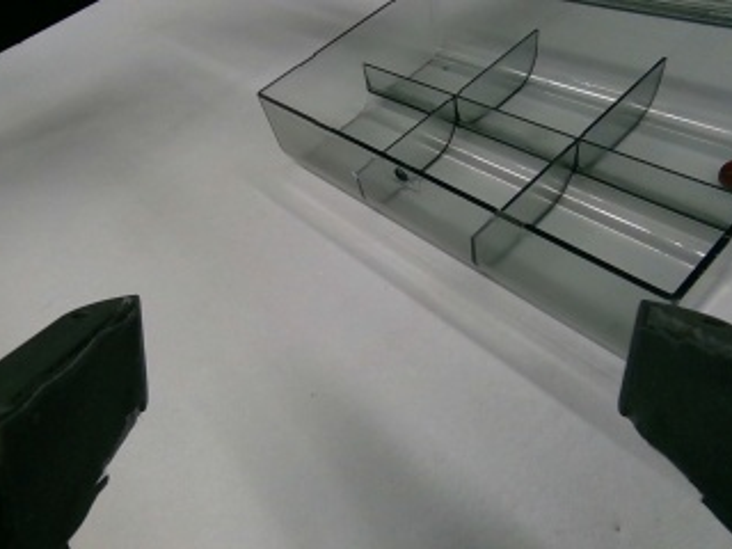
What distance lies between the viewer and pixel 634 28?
0.21 m

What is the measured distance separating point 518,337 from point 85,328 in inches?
5.47

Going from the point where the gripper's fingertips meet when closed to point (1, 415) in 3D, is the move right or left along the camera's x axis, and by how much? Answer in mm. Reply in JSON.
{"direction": "left", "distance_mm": 42}

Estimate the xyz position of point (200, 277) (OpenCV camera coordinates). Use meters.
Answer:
(-0.076, 0.002, 0.223)

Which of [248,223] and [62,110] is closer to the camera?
[248,223]

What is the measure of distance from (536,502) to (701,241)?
0.11 meters

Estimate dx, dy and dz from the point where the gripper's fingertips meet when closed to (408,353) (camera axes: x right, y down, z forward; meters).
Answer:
(0.014, 0.022, 0.066)

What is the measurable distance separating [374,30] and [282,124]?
72 mm

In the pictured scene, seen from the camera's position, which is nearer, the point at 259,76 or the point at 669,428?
the point at 669,428

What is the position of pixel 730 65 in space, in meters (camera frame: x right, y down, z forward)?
(0.137, -0.079, 0.197)

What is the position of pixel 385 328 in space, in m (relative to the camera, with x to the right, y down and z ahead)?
(0.007, 0.020, 0.187)

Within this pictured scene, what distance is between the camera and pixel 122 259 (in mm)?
243

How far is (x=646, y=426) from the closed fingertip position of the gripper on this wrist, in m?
0.06

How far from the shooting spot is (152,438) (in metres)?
0.18

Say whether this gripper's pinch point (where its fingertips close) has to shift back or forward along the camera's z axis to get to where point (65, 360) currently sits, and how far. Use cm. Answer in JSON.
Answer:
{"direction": "back", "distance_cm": 4.9}

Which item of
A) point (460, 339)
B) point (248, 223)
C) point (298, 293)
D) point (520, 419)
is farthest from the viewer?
point (248, 223)

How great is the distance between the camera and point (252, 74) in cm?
32.4

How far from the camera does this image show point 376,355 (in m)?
0.18

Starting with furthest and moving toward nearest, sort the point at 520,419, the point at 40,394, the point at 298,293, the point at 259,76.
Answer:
the point at 259,76
the point at 298,293
the point at 520,419
the point at 40,394

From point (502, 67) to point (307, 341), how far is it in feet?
0.53

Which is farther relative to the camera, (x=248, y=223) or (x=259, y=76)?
(x=259, y=76)

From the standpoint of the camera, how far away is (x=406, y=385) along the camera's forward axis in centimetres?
17.1

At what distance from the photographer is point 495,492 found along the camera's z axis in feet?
0.48

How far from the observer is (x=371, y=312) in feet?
0.63

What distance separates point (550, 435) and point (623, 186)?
10.5 centimetres

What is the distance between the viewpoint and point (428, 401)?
6.56 inches

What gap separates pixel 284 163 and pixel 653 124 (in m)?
0.17
